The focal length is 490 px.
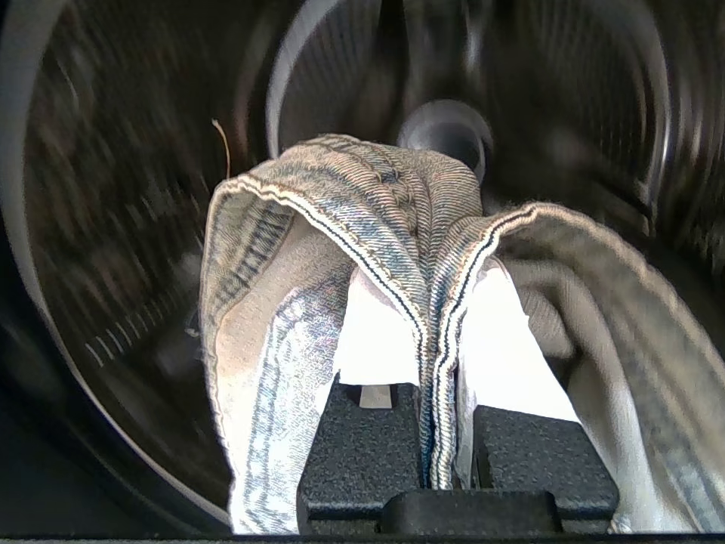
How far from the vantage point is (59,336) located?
0.954 feet

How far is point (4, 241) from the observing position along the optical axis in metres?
0.258

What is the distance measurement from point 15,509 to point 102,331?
11.5 centimetres

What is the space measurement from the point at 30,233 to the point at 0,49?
0.094m

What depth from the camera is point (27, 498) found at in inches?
9.41

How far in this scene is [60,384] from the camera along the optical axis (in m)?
0.277

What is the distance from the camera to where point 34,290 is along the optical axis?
0.278 meters

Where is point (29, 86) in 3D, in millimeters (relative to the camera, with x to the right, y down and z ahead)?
(-174, -97, 259)

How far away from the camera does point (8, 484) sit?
23.5 cm

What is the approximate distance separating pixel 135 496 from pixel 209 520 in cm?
4.7

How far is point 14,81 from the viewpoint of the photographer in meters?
0.248

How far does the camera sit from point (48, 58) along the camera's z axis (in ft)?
0.875

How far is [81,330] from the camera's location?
0.308 m

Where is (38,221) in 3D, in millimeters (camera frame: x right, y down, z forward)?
(-182, -28, 280)

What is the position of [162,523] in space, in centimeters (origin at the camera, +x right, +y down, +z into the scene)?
(-11.5, 14.4, 28.3)

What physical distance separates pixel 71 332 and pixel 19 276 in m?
0.048

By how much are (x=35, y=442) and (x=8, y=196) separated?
0.127 meters

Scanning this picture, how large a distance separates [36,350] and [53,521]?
3.44 inches
